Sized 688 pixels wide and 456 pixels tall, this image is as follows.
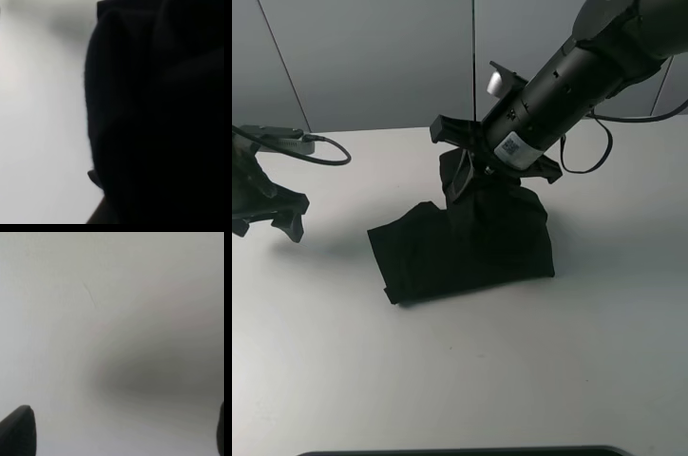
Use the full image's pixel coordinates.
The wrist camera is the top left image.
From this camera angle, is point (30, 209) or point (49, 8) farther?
point (30, 209)

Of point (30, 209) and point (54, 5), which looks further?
point (30, 209)

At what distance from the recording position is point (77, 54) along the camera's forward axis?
29.3 centimetres

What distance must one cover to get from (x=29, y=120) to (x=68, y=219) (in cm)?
10.5

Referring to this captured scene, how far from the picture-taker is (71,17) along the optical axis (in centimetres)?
29.1

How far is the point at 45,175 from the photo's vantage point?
34.9 centimetres

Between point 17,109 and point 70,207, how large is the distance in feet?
0.37

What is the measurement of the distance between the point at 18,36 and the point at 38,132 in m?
0.10

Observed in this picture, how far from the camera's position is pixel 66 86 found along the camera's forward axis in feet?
1.01

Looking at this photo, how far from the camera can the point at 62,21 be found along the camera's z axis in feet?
0.98

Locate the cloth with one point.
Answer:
(202, 114)

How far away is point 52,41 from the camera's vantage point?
0.31 m

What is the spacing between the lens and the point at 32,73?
0.34m

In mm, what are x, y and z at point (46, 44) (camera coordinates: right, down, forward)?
(-60, -62, 315)

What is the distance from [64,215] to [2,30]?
0.640ft

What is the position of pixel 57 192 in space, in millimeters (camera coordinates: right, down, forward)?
(-54, 79, 342)

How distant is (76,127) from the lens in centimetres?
31.0
